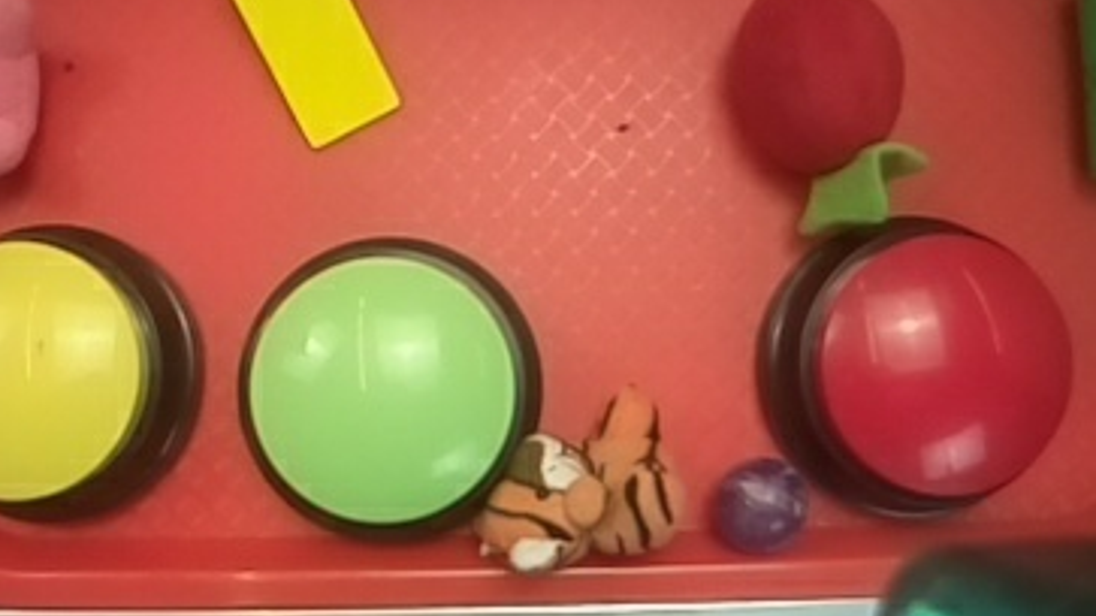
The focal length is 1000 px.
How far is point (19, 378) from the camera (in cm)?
27.4
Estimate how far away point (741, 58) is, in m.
0.28
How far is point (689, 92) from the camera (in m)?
0.30
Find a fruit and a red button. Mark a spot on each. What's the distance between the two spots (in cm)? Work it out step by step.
Fruit: pixel (816, 73), depth ≈ 26.2 cm
Red button: pixel (928, 357), depth ≈ 26.5 cm
Gap across the image ≈ 8.1 cm
Depth gap = 26.5 - 26.2 = 0.3 cm
Total distance = sqrt(gap across the image^2 + depth gap^2) = sqrt(8.1^2 + 0.3^2) = 8.1 cm
